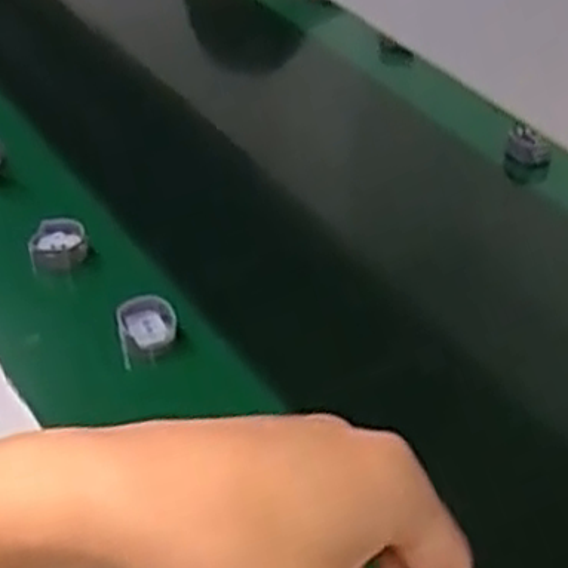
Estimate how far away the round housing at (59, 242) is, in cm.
52.8
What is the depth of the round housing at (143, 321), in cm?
48.2
